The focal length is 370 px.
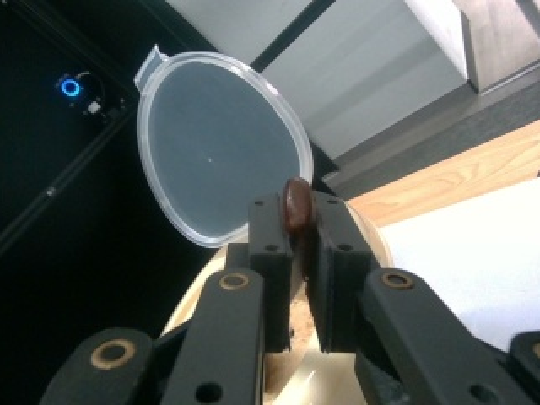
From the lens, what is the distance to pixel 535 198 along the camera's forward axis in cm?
29.8

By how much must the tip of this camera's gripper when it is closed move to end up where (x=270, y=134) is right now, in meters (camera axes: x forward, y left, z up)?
(0.101, 0.006, 0.046)

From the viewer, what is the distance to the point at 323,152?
2118 millimetres

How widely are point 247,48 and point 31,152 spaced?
3.408 feet

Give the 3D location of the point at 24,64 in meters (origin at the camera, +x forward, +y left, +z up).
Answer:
(1.239, 0.850, 0.477)

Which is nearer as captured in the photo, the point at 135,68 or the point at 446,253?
the point at 446,253

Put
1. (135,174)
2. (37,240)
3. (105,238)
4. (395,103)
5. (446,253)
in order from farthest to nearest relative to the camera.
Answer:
(395,103)
(135,174)
(105,238)
(37,240)
(446,253)

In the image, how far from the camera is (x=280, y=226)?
0.300ft

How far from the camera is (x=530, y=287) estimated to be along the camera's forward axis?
0.257 meters

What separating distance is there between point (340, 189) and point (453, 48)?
0.833m

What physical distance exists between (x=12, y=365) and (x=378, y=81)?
1756 millimetres

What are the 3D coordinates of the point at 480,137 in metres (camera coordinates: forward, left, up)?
(1.457, -0.827, 0.256)

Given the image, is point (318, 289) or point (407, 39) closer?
point (318, 289)

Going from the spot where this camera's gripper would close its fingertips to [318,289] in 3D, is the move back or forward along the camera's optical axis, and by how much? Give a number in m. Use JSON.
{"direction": "back", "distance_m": 0.026}

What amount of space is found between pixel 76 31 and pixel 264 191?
148.1 centimetres

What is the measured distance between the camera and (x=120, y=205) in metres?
1.286

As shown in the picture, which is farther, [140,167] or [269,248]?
[140,167]

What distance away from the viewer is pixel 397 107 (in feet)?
5.969

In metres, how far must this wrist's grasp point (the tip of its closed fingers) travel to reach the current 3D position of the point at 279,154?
0.110

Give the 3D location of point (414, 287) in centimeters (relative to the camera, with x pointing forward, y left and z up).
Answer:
(6.9, -2.7, -1.6)

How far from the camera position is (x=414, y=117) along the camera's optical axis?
182.4 cm

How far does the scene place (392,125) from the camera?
1.896m

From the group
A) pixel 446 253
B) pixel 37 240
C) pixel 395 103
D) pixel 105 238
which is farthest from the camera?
pixel 395 103

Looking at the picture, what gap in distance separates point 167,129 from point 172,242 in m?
1.155

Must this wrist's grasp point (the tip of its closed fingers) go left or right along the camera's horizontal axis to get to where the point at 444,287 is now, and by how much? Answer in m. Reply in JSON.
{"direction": "right", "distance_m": 0.139}

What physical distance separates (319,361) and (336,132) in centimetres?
194.9

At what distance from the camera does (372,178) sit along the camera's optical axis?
5.970ft
